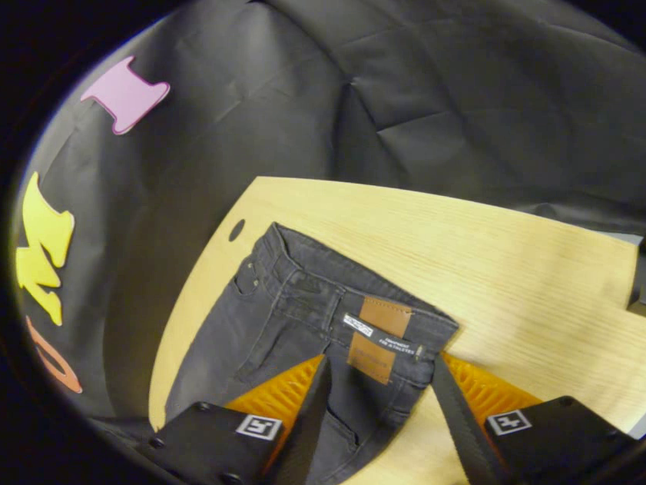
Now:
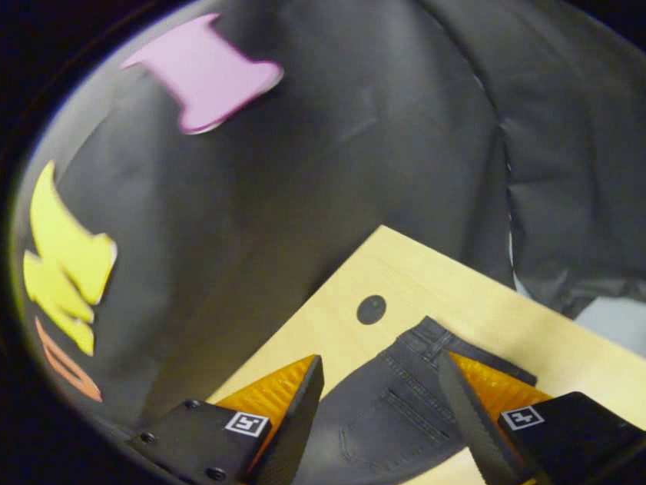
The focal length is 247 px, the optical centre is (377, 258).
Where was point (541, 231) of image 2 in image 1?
[421, 167]
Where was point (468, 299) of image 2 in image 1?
[286, 197]
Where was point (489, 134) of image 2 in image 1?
[338, 91]
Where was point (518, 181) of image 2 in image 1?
[385, 126]
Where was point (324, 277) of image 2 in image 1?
[215, 224]
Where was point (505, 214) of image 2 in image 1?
[379, 157]
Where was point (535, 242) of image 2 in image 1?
[419, 179]
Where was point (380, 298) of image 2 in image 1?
[241, 220]
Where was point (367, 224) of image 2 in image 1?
[244, 175]
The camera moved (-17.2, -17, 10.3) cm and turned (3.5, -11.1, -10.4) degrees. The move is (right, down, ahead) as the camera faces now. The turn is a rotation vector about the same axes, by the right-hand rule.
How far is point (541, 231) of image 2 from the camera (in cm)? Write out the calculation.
In image 1: (421, 167)
Lens distortion: too large to triangulate
Estimated depth ≈ 69.0 cm
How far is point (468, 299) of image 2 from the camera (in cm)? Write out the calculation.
In image 1: (286, 197)
Lens distortion: too large to triangulate
Estimated depth ≈ 30.3 cm
